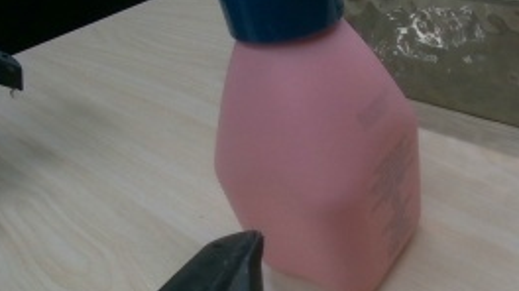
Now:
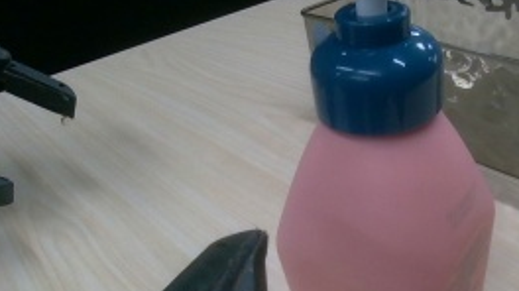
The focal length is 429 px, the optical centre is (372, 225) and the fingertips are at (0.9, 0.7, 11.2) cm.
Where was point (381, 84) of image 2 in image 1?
out of view
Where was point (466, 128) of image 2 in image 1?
[401, 64]
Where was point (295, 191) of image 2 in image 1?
[224, 111]
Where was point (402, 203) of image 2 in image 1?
[314, 105]
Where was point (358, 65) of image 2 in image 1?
out of view
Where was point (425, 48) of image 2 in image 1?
out of view
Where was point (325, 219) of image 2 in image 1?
[249, 130]
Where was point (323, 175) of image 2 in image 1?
[243, 89]
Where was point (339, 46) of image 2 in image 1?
out of view
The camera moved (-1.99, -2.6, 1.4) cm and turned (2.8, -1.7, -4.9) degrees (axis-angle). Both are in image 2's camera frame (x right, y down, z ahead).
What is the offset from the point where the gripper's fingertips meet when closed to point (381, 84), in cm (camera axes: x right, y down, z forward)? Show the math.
Match in image 1: out of view, so can't triangulate
Depth by eye ~ 10.9 cm
Right of the camera = (x - centre x) * depth / focal length = (381 - 372) * 10.9 / 429 = 0.2 cm
Down from the camera = (y - centre y) * depth / focal length = (84 - 225) * 10.9 / 429 = -3.6 cm
Offset = (right, down, depth) - fingertips = (0.2, -3.6, 10.9) - (0.9, 0.7, 11.2) = (-0.7, -4.3, -0.3) cm
Between the fingers? no
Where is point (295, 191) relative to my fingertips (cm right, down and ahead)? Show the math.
Match in image 1: (224, 111)
Lens distortion: small
Without the rotation = (224, 111) rotated by (-2.8, 1.7, 4.9) degrees = (249, 123)
Disparity in y = 123 - 191 = -68 px
Pixels from centre = 123 - 225 = -102 px
Depth = (focal length * move down - pixels from centre * move ahead) / disparity = (429 * (-2.6) - (-102) * 1.4) / (-68) = (-1115.4 - (-142.8)) / (-68) = -972.6 / (-68) = 14.3 cm
Right of the camera = (x - centre x) * depth / focal length = (295 - 372) * 14.3 / 429 = -2.6 cm
Down from the camera = (y - centre y) * depth / focal length = (191 - 225) * 14.3 / 429 = -1.1 cm
Offset = (right, down, depth) - fingertips = (-2.6, -1.1, 14.3) - (0.9, 0.7, 11.2) = (-3.5, -1.8, 3.1) cm
Between the fingers? no
